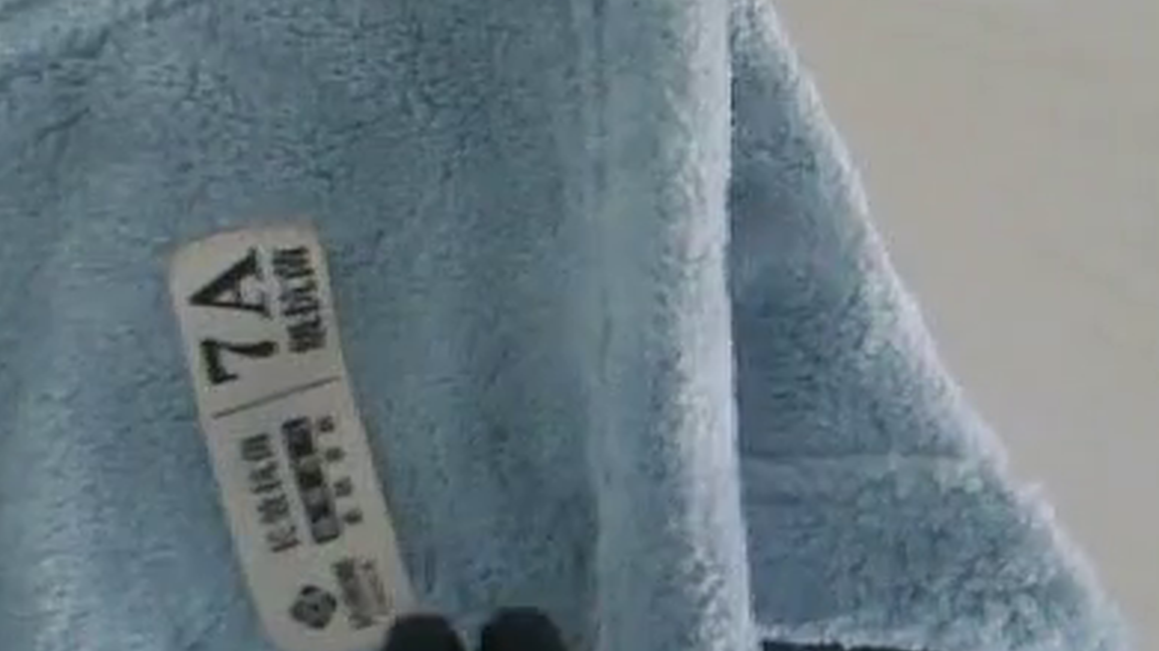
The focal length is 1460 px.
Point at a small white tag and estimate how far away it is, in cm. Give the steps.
Pixel: (307, 518)
Endpoints: (214, 463), (361, 425)
Apparent size = sqrt((361 - 214)^2 + (463 - 425)^2) = 152 px
Real size ≈ 2.0 cm
Distance = focal length * real size / apparent size = 1460 * 2.0 / 152 = 19.2 cm
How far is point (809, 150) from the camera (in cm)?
19.3
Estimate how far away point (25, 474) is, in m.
0.193
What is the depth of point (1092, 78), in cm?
22.8
